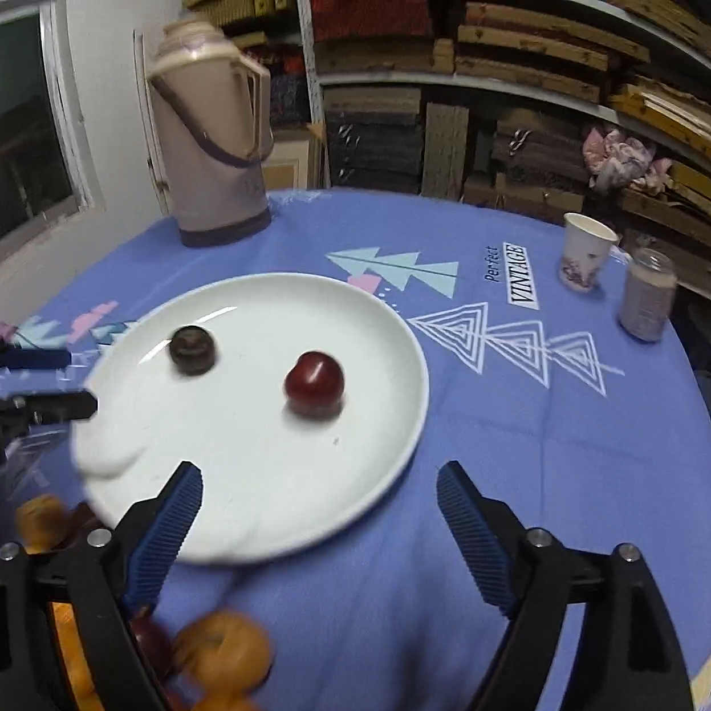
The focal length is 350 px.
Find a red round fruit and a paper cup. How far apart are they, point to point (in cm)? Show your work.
Red round fruit: at (315, 385), depth ≈ 21.4 cm
Paper cup: at (583, 259), depth ≈ 30.8 cm
Difference in the image plane ≈ 34.4 cm
Depth difference = 30.8 - 21.4 = 9.4 cm
Distance = √(difference in the image plane² + depth difference²) = √(34.4² + 9.4²) = 35.7 cm
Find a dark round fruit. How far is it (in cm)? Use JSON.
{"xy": [193, 349], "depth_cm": 26.6}
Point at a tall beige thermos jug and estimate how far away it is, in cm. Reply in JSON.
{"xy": [215, 142], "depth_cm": 37.2}
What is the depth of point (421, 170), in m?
1.157
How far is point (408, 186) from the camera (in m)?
1.221
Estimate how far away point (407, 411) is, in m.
0.208
